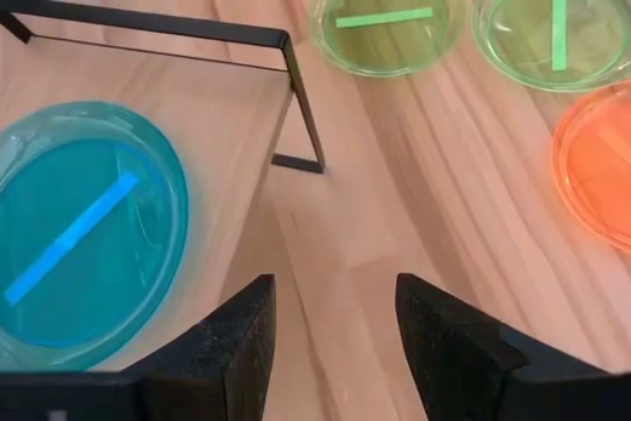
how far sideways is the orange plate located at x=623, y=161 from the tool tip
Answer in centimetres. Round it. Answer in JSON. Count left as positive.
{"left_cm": -26}
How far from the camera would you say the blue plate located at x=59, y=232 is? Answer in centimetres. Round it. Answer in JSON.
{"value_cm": 22}
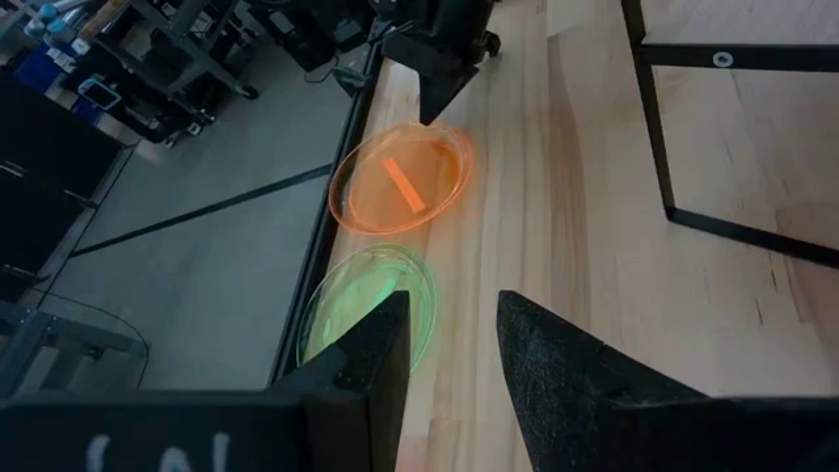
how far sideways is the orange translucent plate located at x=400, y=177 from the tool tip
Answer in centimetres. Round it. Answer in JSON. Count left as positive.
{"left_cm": 4}
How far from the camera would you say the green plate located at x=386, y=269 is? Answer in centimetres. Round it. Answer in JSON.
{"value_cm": 42}
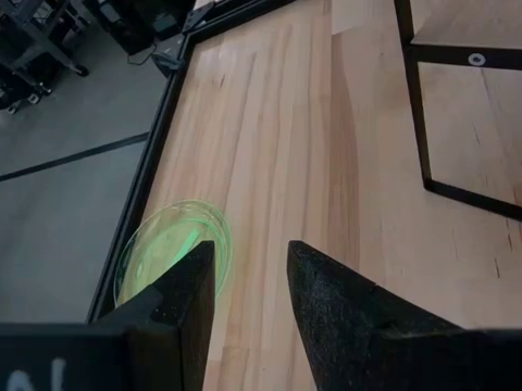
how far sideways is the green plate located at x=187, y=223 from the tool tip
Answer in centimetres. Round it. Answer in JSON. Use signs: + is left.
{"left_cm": 6}
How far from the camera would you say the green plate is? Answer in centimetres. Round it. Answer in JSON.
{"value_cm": 42}
